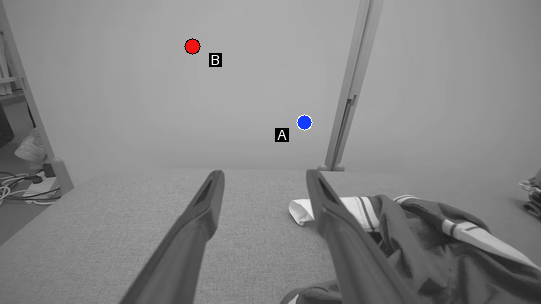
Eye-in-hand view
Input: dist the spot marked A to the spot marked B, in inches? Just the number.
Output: 16.2
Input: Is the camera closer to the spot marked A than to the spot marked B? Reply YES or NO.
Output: NO
